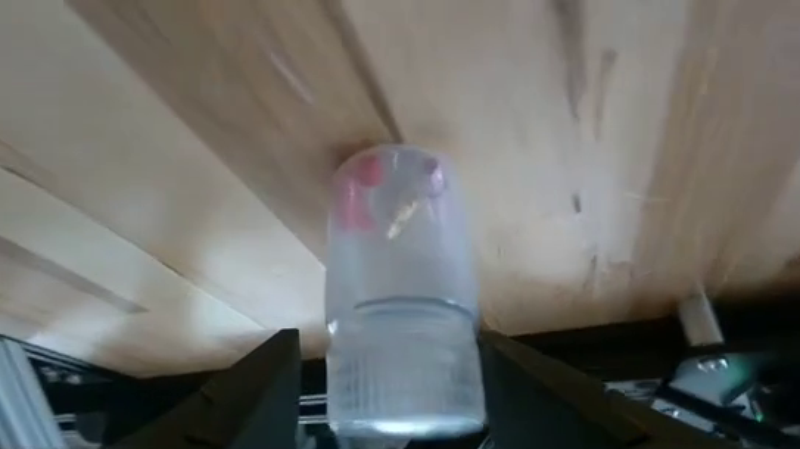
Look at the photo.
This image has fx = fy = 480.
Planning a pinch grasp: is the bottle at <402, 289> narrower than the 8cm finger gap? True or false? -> True
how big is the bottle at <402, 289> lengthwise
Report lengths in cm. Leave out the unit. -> 6.4
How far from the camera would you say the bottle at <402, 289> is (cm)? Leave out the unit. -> 10.5
